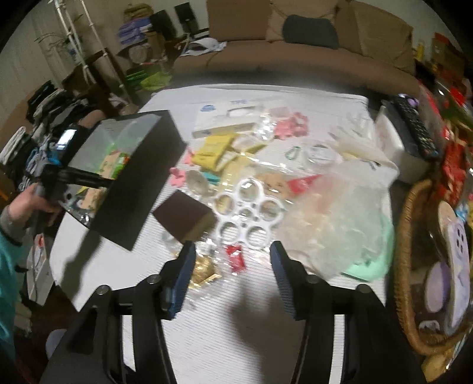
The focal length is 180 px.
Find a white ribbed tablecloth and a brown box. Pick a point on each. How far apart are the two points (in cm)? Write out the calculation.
White ribbed tablecloth: at (230, 325), depth ≈ 22.1 cm
Brown box: at (184, 217), depth ≈ 27.8 cm
Offset across the image ≈ 17.4 cm
Depth offset = 27.8 − 22.1 = 5.7 cm
Distance = √(offset across the image² + depth offset²) = √(17.4² + 5.7²) = 18.3 cm
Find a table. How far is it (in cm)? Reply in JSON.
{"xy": [236, 340], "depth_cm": 20.7}
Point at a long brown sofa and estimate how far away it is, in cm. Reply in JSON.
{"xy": [310, 56], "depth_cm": 72.5}
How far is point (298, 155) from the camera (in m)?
0.358
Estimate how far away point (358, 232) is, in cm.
20.1
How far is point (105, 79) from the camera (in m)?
1.083
